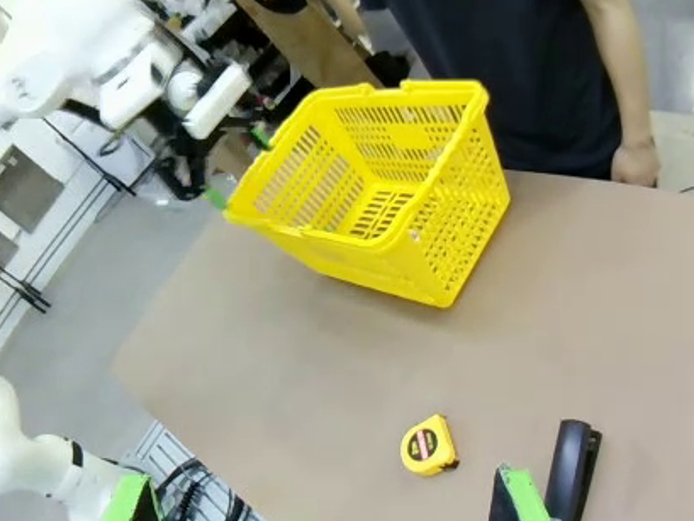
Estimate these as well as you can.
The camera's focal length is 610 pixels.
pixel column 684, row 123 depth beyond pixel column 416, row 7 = 102 cm
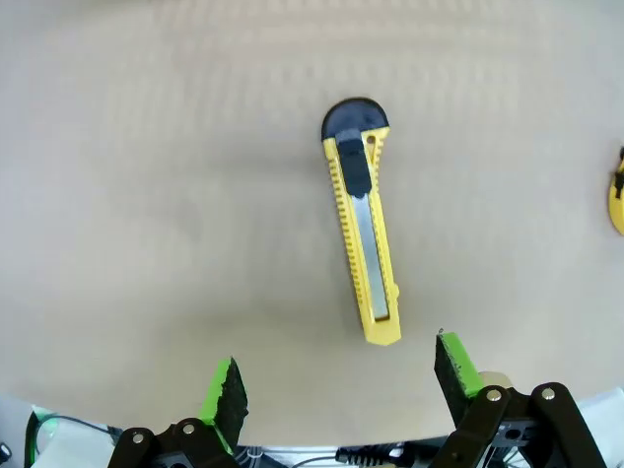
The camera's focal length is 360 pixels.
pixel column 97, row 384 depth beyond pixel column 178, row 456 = 16 cm
